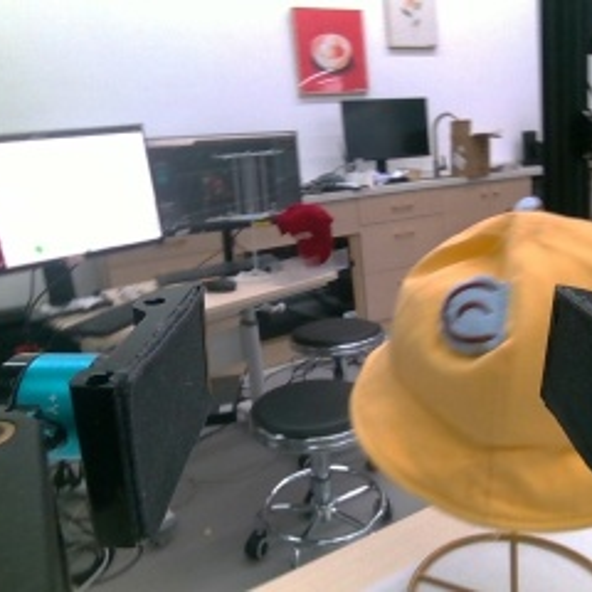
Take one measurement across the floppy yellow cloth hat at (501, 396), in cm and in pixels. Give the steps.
Actual size ≈ 16.8 cm
Opposite edges: (467, 520), (551, 216)
Size in pixels = √((551 - 467)² + (520 - 216)²) = 315 px
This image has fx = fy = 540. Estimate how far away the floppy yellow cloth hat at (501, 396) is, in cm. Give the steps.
Depth = focal length × actual size / size in pixels = 540 × 16.8 / 315 = 28.8 cm
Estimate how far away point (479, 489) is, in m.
0.268
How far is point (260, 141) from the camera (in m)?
1.781
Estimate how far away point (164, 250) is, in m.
2.436
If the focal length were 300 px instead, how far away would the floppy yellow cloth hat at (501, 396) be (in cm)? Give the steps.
Depth = focal length × actual size / size in pixels = 300 × 16.8 / 315 = 16.0 cm
